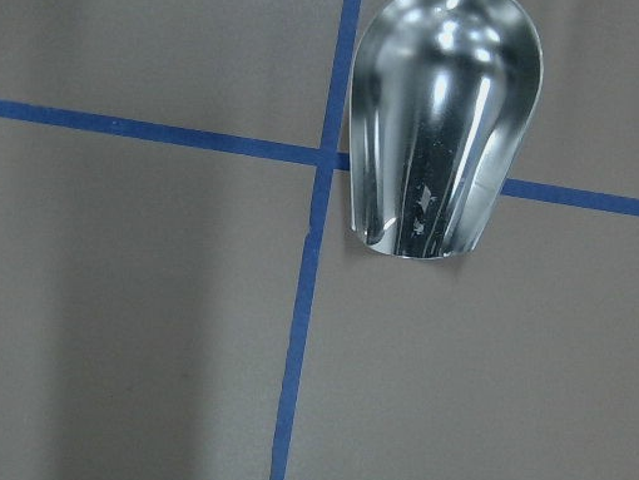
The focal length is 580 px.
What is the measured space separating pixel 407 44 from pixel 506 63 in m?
0.05

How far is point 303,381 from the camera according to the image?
1.114 ft

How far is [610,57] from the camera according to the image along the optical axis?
0.33 m

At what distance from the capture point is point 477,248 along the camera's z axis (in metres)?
0.34

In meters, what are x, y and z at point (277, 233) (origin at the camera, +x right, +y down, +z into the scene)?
(-0.024, -0.004, 0.333)

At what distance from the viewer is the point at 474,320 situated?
341 mm

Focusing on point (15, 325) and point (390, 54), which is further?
point (15, 325)

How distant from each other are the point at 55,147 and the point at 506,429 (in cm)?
30.9

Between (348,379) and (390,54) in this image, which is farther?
(348,379)

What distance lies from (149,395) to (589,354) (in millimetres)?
259

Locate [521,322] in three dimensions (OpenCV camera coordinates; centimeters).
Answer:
(11.8, 4.8, 34.2)

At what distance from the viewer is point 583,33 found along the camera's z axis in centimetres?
33.1

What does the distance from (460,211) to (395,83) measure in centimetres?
7.5

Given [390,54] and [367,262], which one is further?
[367,262]

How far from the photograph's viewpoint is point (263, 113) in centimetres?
32.7

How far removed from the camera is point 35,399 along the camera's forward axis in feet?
1.09

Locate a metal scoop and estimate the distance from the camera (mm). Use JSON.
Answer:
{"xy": [445, 125], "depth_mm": 297}

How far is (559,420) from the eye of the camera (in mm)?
348
